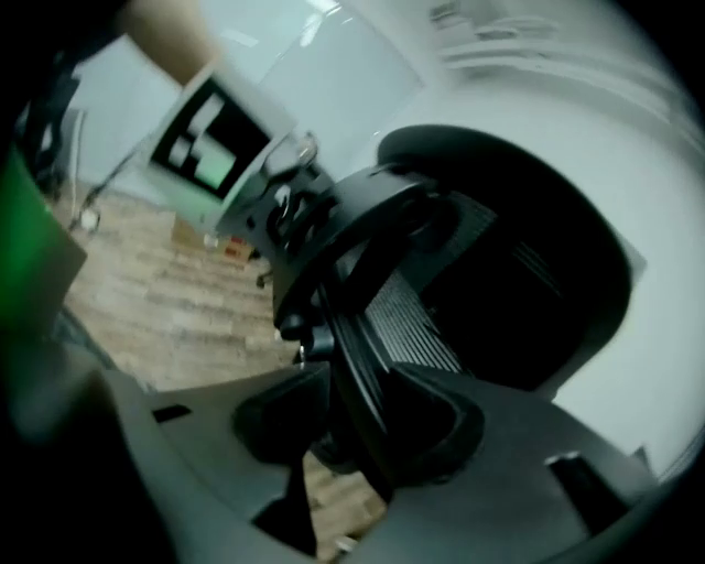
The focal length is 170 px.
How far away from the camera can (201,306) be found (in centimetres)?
88.2

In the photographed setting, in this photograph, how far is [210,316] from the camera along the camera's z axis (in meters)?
0.893

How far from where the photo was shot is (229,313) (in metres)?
1.004

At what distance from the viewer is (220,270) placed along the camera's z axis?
1.187 meters

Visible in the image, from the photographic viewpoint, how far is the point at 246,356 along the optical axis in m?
0.884

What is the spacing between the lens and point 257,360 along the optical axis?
0.911m
